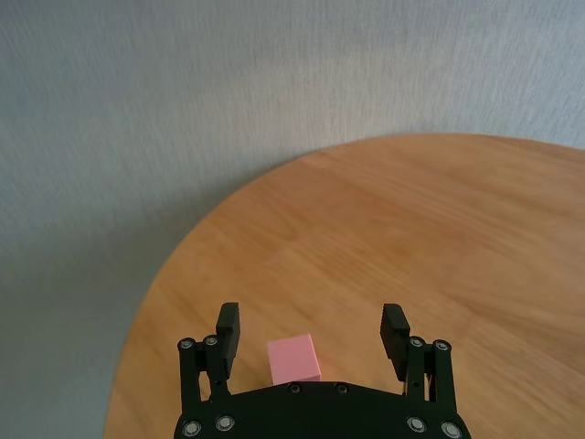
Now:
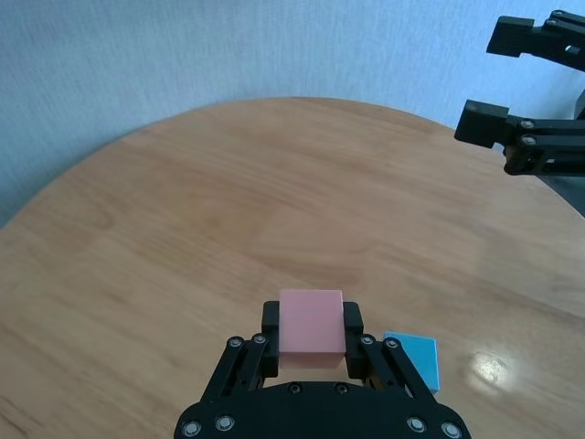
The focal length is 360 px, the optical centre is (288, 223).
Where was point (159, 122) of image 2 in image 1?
[336, 146]
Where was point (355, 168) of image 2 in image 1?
[568, 217]
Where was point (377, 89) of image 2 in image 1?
[562, 136]
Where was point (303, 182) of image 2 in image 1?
[503, 224]
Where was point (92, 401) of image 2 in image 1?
hidden
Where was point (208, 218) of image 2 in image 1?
[396, 246]
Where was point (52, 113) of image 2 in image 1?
[250, 128]
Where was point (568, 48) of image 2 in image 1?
out of view
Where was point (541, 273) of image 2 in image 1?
out of view
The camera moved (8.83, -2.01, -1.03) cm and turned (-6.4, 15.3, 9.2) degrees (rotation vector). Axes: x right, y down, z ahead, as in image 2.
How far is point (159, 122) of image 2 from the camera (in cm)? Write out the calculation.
Match in image 1: (336, 146)
Lens distortion: small
Corrected for the turn = (336, 146) rotated by (6.4, -15.3, -9.2) degrees = (223, 103)
Parallax in x = 223 - 159 = 64 px
Pixels from centre = 223 - 288 = -65 px
Depth = (focal length * move right - pixels from centre * move ahead) / parallax = (360 * 8.83 - (-65) * (-1.03)) / 64 = (3178.8 - 66.95) / 64 = 3111.85 / 64 = 48.6 cm
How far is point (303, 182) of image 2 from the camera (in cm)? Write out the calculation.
Match in image 1: (503, 224)
Lens distortion: small
Corrected for the turn = (503, 224) rotated by (6.4, -15.3, -9.2) degrees = (385, 162)
Parallax in x = 385 - 303 = 82 px
Pixels from centre = 385 - 288 = 97 px
Depth = (focal length * move right - pixels from centre * move ahead) / parallax = (360 * 8.83 - 97 * (-1.03)) / 82 = (3178.8 - (-99.91)) / 82 = 3278.71 / 82 = 40.0 cm
